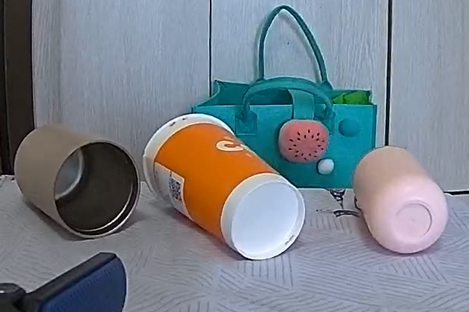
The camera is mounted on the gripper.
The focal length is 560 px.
How wide is the orange cup at (194, 163), for grasping purposes in cm?
about 6.7 centimetres
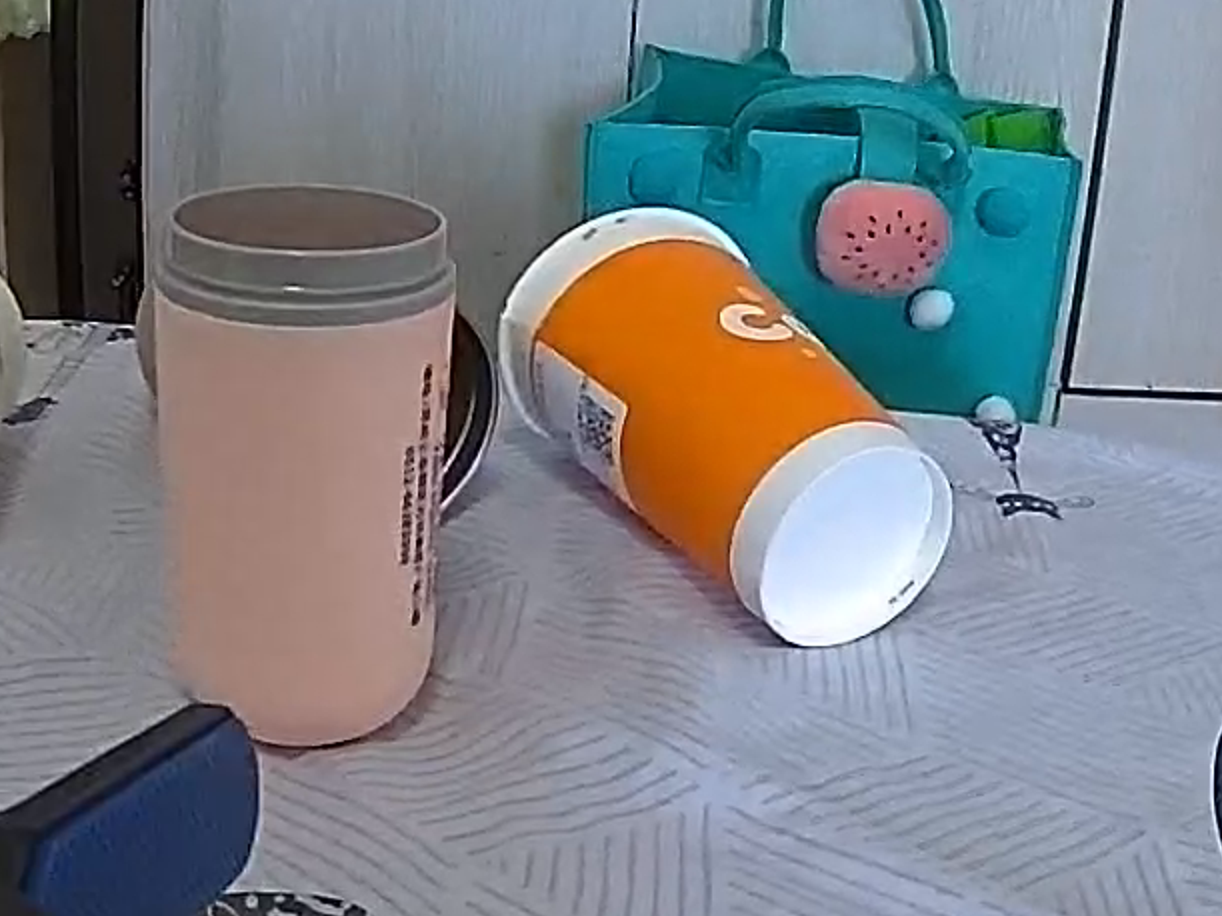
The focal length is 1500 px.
How wide is the tall pink cup at (307, 307), for grasping purposes in cm?
about 5.8 centimetres
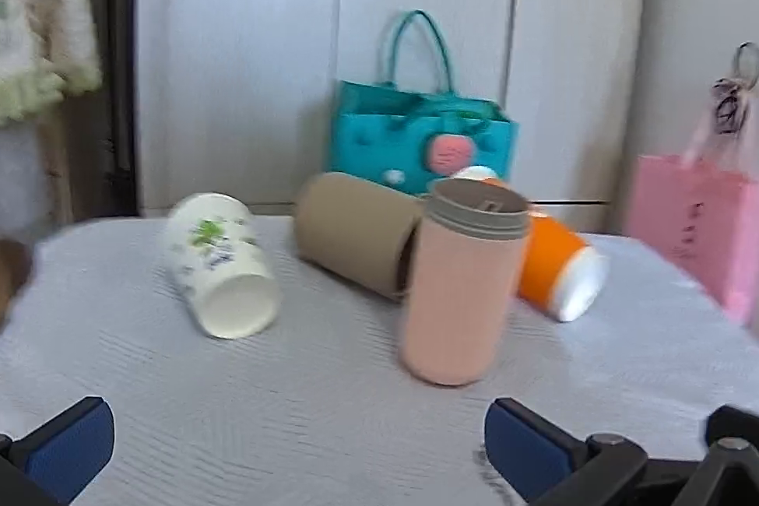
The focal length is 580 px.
How wide is the pink cup at (473, 231), for grasping purposes in cm?
about 6.0 centimetres
